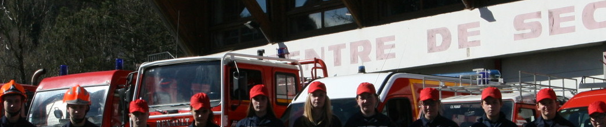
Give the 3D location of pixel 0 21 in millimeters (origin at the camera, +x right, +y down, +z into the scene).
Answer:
(-11492, -1600, 34390)

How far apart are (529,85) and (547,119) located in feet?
15.7

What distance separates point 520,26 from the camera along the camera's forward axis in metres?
17.6

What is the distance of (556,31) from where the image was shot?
16972 millimetres

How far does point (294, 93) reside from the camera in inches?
551

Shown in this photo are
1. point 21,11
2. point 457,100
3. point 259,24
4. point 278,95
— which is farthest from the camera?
point 21,11

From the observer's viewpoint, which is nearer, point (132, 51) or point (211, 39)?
point (211, 39)

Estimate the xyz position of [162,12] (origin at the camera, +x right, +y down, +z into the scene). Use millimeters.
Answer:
(-3746, -1350, 24100)

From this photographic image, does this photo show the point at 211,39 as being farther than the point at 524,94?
Yes

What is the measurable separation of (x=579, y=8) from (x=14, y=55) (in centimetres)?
2430

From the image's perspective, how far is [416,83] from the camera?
41.0 feet

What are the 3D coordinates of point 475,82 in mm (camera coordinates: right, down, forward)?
(2673, 287, 14128)

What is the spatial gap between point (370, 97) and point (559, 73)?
10.4m

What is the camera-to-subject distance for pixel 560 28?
666 inches

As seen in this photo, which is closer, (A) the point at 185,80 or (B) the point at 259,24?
(A) the point at 185,80

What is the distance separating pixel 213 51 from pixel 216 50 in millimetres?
148

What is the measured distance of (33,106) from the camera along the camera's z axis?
1457 centimetres

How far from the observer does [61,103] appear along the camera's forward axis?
14317 mm

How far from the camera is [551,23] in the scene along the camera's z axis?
17.0 meters

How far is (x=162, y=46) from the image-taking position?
111 feet

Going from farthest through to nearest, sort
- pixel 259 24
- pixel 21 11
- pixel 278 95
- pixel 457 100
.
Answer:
pixel 21 11
pixel 259 24
pixel 278 95
pixel 457 100

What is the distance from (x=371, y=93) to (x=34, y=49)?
34139 millimetres

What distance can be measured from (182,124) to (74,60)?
2440 centimetres
